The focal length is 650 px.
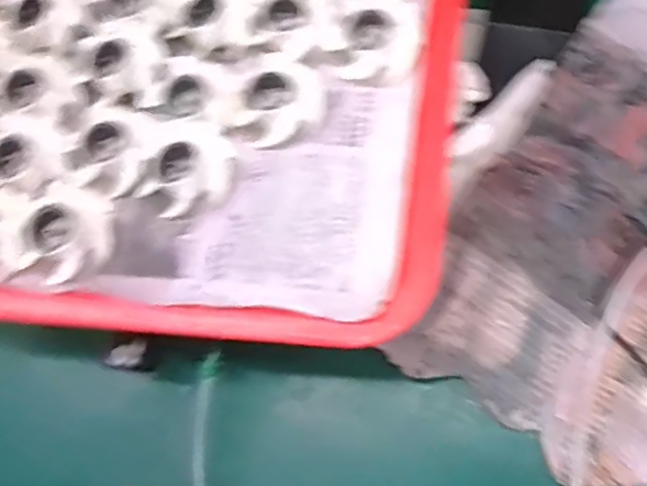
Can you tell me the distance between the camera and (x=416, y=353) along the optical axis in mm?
344

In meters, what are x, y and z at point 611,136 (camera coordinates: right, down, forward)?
(0.167, -0.062, 0.352)

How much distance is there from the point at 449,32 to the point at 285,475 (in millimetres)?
246

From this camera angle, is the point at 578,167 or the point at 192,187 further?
the point at 578,167

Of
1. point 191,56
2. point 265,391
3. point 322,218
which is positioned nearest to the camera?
point 322,218

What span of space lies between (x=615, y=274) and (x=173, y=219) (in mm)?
232

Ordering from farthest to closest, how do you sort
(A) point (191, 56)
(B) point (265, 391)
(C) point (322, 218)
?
(B) point (265, 391) → (A) point (191, 56) → (C) point (322, 218)

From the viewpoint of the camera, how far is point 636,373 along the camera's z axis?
32.5cm

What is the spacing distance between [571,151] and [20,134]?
28.4 centimetres

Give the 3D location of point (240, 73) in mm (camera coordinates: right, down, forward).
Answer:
(-38, -83, 321)

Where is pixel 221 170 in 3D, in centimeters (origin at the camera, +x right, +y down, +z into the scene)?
(-4.5, -3.4, 31.1)

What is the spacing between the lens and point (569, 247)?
34.5 cm

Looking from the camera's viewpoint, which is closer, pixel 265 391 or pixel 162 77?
pixel 162 77

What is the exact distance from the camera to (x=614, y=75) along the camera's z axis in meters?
0.358

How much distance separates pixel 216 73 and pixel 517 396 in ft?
0.736

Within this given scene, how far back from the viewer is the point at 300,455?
1.192ft

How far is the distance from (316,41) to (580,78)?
15.7 centimetres

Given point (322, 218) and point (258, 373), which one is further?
point (258, 373)

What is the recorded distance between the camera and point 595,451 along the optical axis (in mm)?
319

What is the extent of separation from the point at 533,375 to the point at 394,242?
11.6cm

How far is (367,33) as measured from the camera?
1.010 feet

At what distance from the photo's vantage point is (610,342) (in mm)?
331

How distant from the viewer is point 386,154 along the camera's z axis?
304 millimetres
